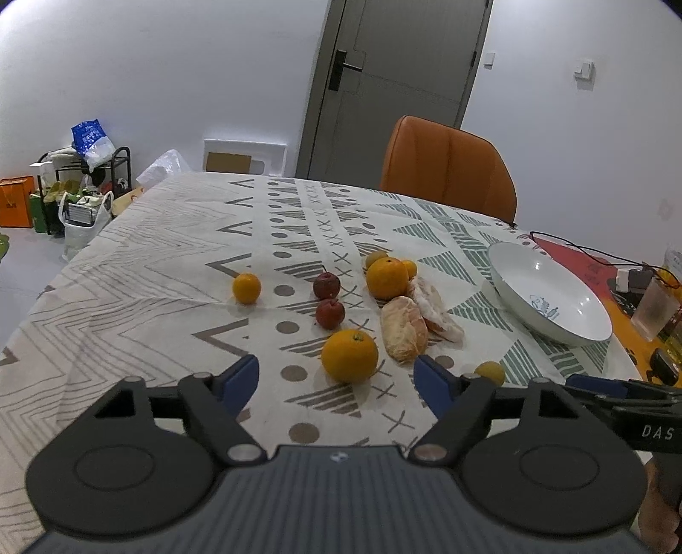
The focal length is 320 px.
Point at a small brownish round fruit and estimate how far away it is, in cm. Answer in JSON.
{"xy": [330, 312], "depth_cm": 25.6}
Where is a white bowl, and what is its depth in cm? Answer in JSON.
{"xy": [536, 287], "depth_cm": 40.0}
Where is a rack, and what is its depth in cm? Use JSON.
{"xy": [122, 156], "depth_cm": 140.1}
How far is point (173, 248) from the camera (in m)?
0.299
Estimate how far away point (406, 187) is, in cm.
77.6
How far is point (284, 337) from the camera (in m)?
0.243
